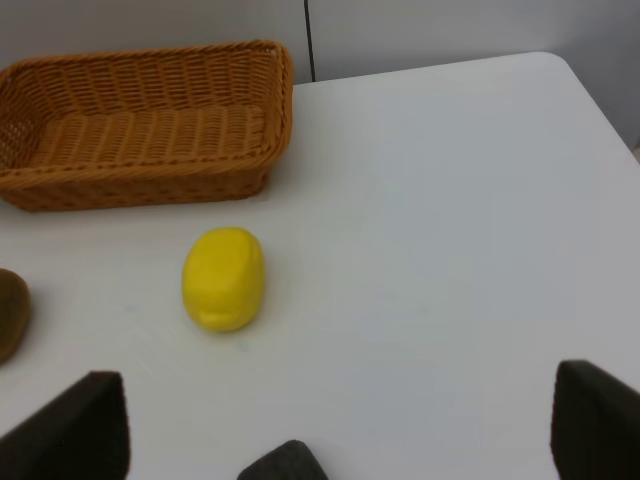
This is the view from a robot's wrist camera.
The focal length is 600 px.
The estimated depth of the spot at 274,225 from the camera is 0.529 meters.
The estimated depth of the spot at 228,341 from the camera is 0.451 meters.
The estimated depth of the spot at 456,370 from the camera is 0.420 meters.
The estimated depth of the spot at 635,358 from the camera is 0.417 meters.
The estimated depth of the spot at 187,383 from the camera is 0.430 meters.
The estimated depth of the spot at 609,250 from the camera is 0.482 meters.
